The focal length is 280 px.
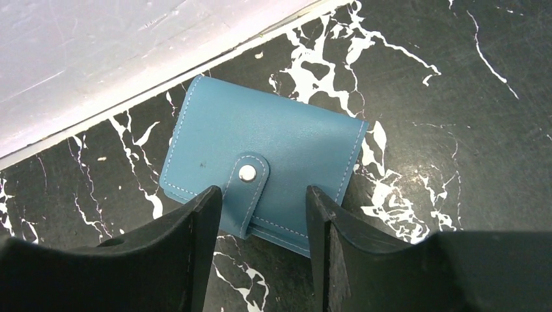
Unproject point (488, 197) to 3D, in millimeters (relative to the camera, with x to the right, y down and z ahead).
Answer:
(109, 20, 143)

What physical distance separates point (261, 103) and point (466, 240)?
0.133 meters

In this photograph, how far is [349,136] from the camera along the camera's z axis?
147 millimetres

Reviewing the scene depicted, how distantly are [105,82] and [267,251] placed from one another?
0.157m

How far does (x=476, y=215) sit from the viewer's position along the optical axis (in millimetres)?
144

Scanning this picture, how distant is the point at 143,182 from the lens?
0.190m

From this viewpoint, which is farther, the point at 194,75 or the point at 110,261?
the point at 194,75

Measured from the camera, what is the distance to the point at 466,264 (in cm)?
3.2

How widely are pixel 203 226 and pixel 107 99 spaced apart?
150 mm

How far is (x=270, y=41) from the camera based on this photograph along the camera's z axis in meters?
0.179

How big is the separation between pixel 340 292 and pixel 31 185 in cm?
24.8

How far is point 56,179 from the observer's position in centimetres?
20.8

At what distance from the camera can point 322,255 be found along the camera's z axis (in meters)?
0.093

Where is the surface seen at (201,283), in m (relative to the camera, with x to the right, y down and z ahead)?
(-0.028, 0.047, 0.105)

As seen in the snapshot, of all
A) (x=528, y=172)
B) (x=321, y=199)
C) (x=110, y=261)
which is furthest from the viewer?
(x=528, y=172)

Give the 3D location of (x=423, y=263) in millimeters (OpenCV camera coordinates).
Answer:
(20, 14, 38)

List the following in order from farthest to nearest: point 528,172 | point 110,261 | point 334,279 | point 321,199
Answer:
1. point 528,172
2. point 321,199
3. point 334,279
4. point 110,261

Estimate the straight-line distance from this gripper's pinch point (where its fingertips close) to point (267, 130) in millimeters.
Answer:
34

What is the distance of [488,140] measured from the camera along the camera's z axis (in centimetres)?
14.6

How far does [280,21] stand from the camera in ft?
0.585

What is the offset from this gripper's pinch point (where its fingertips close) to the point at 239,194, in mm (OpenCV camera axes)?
(-13, 2, 6)

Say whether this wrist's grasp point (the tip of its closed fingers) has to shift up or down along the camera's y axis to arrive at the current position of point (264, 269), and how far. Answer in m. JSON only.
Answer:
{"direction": "down", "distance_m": 0.047}

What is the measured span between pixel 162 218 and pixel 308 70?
12.1 cm

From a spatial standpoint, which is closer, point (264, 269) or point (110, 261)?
point (110, 261)

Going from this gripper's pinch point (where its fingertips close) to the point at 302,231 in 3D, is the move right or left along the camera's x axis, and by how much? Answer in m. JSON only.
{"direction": "right", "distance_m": 0.022}

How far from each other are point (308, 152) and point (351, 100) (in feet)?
0.140
